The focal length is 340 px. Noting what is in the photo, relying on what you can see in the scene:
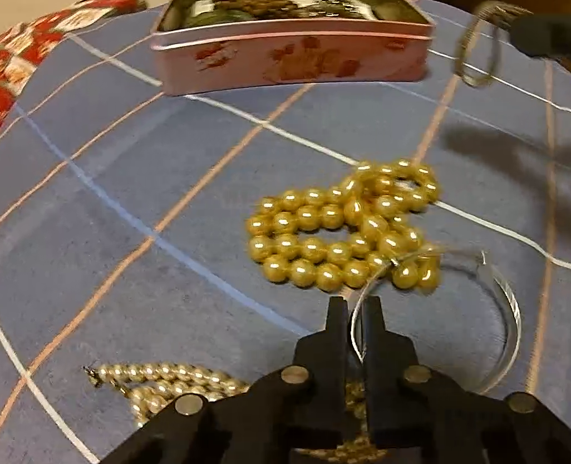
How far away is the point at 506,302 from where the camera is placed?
125 millimetres

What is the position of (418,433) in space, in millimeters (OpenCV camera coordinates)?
(27, 45, 61)

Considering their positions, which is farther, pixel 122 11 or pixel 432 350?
pixel 122 11

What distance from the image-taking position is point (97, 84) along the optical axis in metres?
0.219

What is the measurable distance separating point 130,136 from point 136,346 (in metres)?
0.127

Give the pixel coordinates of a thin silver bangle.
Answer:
(500,314)

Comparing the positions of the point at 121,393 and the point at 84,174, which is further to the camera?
the point at 84,174

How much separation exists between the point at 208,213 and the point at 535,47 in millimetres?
161

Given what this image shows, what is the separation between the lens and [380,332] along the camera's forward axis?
0.301ft

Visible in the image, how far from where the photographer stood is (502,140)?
187mm

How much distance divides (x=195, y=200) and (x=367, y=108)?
0.121 meters

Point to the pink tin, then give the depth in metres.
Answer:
(291, 55), 0.200 metres

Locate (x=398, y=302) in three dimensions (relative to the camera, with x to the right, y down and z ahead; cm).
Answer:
(4.4, 2.9, 12.9)

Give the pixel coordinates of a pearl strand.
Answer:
(163, 383)

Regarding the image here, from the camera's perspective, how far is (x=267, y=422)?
2.48 inches

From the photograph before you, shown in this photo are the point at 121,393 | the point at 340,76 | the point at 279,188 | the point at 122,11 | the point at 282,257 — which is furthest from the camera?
the point at 122,11

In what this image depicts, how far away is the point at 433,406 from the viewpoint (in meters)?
0.063

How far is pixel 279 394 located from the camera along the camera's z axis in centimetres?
7.2

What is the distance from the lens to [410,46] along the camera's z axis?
20.0 cm

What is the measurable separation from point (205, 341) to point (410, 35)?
0.717 feet
